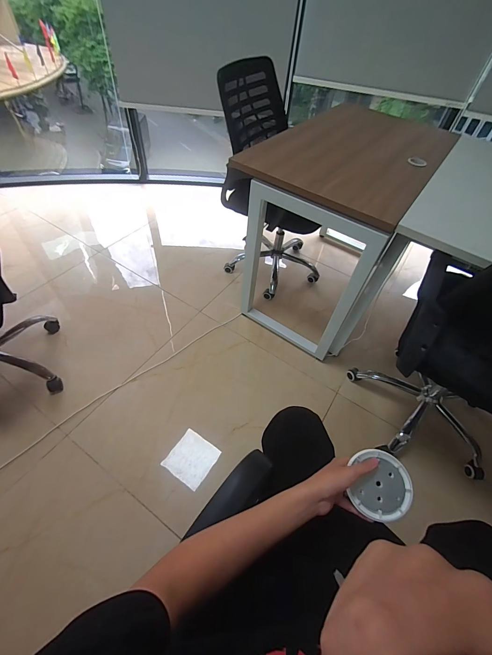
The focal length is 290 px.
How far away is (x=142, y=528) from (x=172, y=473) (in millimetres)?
186

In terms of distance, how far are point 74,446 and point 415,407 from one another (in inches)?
55.82

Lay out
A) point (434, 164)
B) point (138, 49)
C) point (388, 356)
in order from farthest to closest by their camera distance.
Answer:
point (138, 49) → point (388, 356) → point (434, 164)

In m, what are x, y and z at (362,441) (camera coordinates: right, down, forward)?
(0.488, 0.480, 1.212)

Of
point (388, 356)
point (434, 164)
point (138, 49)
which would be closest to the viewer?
point (434, 164)

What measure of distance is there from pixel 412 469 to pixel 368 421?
26.9 cm

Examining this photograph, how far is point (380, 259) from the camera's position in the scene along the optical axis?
3.582ft

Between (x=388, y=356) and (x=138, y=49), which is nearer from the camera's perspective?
(x=388, y=356)

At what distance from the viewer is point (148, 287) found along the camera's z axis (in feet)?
5.795

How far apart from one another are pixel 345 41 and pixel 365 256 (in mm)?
1973

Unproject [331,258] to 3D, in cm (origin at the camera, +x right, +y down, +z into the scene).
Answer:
(67.6, -54.6, 228.7)

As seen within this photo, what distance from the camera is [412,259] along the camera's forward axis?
2.030 meters

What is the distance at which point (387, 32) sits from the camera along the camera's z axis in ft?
6.079

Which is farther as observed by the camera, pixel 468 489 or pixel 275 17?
pixel 275 17

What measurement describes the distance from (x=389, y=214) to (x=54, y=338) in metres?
1.554

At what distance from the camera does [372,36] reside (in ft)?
6.217

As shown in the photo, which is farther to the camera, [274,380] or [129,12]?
[129,12]

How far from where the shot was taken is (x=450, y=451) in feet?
3.907

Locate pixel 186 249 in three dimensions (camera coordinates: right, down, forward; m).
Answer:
(-0.396, -0.524, 1.931)

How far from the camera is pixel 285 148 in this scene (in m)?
1.088

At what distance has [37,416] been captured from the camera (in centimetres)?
120.9

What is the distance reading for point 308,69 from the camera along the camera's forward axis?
82.23 inches

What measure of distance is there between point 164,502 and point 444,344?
105.9cm
